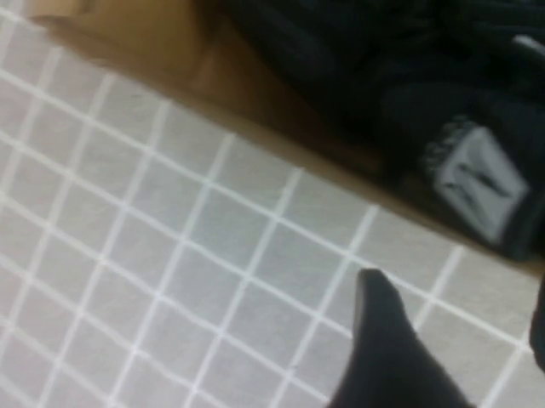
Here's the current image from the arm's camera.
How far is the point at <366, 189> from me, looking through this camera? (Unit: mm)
Around 168 millimetres.
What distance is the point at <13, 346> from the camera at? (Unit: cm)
The camera is 36.6 centimetres from the point at <13, 346>.
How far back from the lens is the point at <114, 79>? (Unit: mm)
Around 339 millimetres.
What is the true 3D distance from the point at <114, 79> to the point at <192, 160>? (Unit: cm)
7.9 centimetres or so.
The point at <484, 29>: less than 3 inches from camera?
No.
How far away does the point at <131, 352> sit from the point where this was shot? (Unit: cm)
Close to 33.3 centimetres.
